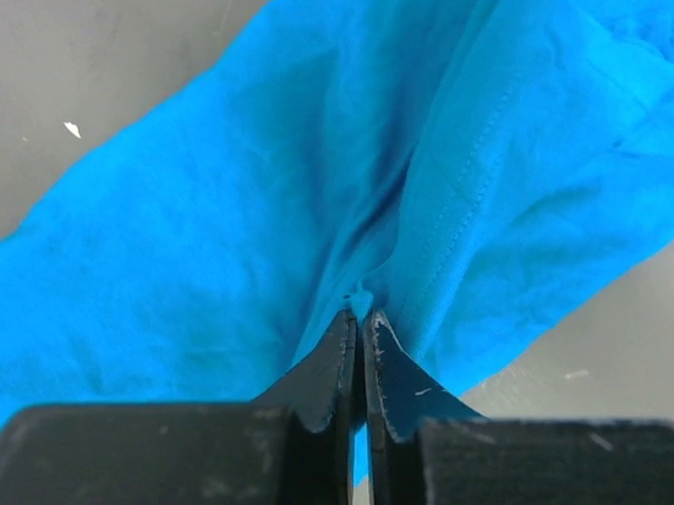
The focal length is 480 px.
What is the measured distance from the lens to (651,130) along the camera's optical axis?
0.187m

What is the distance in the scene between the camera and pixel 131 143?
160mm

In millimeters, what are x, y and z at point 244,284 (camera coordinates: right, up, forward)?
(-33, -11, 171)

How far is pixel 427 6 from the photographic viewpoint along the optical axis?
0.180m

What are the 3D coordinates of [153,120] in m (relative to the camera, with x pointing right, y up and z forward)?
(-0.061, 0.044, 0.162)

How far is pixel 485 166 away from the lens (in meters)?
0.158

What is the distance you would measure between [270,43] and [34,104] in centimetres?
9.2

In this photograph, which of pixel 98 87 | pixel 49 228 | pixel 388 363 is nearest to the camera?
pixel 388 363

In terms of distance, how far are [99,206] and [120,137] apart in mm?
24

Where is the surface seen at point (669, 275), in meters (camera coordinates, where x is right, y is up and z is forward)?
(0.151, -0.010, 0.208)

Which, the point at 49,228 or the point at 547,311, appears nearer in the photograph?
the point at 49,228

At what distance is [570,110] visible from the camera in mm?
178

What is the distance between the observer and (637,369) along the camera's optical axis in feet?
0.673

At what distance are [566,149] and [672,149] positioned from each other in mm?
51

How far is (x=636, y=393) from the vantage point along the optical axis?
205 mm

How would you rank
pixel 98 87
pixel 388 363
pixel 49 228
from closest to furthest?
1. pixel 388 363
2. pixel 49 228
3. pixel 98 87

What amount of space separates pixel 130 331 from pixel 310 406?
11.3cm

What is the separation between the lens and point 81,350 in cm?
16.7

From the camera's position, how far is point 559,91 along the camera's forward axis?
0.576 feet

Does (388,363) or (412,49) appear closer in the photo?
(388,363)

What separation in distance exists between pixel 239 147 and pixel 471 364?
0.121 m

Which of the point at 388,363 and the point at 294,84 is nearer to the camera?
the point at 388,363

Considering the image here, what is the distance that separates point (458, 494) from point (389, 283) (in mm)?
129
